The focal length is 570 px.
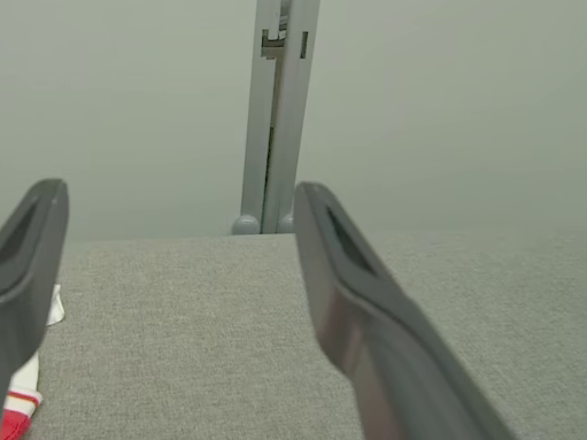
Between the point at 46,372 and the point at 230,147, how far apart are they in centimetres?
49.8

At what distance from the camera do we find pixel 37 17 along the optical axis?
0.605 m

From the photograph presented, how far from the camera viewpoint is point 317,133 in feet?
2.597

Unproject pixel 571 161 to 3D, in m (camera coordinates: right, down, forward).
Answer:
(0.406, -0.091, 0.940)

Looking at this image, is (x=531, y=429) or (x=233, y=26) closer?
(x=531, y=429)

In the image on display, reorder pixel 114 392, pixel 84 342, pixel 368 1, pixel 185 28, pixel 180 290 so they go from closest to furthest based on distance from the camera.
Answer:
pixel 114 392 → pixel 84 342 → pixel 180 290 → pixel 185 28 → pixel 368 1

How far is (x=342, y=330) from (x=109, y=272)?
354 millimetres

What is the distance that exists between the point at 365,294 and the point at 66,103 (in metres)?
0.667

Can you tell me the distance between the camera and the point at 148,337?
344 mm

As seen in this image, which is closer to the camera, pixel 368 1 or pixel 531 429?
pixel 531 429

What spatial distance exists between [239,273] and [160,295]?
6.8cm

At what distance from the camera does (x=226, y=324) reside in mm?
368

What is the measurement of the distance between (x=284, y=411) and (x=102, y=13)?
20.51 inches

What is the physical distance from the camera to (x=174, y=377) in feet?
1.042

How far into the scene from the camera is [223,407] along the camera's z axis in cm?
30.5

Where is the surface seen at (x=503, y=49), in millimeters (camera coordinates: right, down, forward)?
(278, -231, 817)

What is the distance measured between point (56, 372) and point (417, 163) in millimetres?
658

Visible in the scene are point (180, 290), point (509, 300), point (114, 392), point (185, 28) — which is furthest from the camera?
point (185, 28)

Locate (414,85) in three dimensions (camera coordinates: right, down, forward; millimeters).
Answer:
(159, -183, 802)

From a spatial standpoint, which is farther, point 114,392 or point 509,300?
point 509,300

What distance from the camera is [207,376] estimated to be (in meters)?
0.322

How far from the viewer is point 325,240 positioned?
0.308 ft

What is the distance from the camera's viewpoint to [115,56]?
0.656 m
